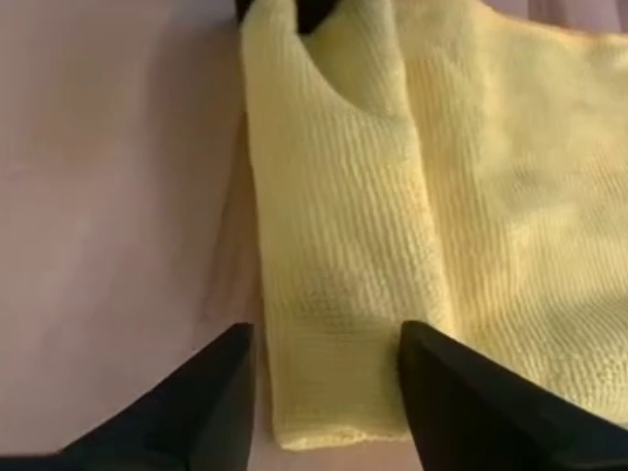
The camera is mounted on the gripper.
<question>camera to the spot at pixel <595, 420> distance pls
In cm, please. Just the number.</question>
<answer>6.7</answer>
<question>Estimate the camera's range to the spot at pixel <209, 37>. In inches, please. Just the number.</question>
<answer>6.5</answer>
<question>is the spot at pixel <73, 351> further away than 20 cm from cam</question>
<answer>No.</answer>
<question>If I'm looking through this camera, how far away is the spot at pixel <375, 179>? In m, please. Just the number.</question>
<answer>0.127</answer>
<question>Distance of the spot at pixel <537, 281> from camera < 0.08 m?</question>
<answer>No.</answer>
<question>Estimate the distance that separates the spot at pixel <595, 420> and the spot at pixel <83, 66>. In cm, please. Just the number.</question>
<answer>14.4</answer>
